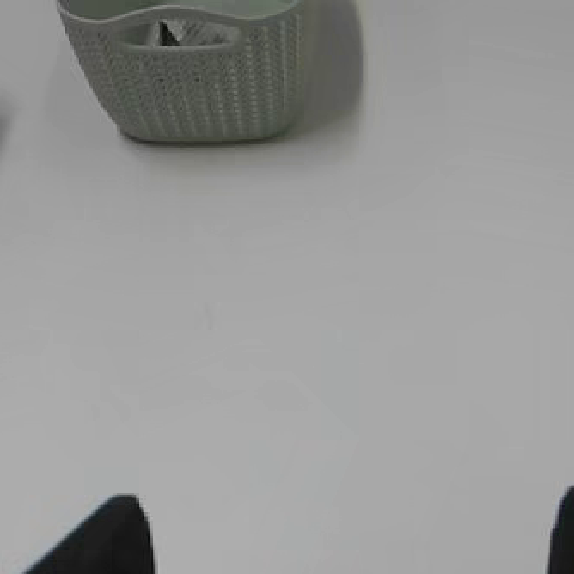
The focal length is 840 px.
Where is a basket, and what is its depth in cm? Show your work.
Position in the image: (196, 69)
Edge pixels: (85, 71), (305, 71)
Span in pixels = 305 - 85 = 220 px
True span ≈ 12.7 cm
Distance = focal length · true span / span in pixels = 840 · 12.7 / 220 = 48.5 cm
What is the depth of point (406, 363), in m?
0.418
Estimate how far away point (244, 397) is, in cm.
40.8
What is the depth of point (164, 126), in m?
0.515
